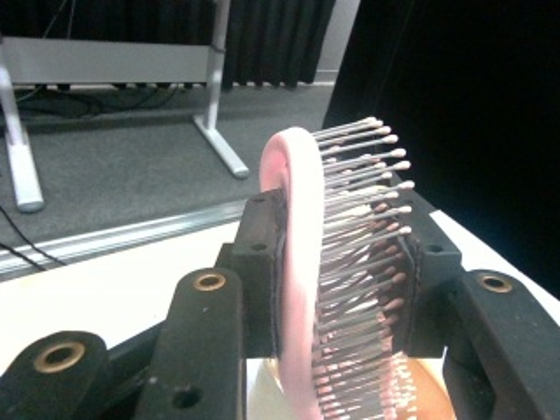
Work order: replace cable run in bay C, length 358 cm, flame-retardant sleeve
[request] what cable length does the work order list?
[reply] The work order lists a cable length of 358 cm.
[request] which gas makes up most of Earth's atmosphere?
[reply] Nitrogen
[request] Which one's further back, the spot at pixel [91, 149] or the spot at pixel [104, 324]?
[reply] The spot at pixel [91, 149].
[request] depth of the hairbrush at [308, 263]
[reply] 7.6 cm.
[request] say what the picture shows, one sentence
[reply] A close-up of a pink hairbrush held between the black jaws of a gripper, with a grey floor and metal stand legs behind.
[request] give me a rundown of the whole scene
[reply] A pink hairbrush with metal bristles and pale rounded tips sits between two black gripper jaws, over a white surface. Behind it there's a grey carpeted floor with a silver metal stand and some dark cables. Dark curtains hang at the back, and a black area fills the right side.
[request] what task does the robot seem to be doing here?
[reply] The gripper seems to be grasping a pink hairbrush above a white surface.
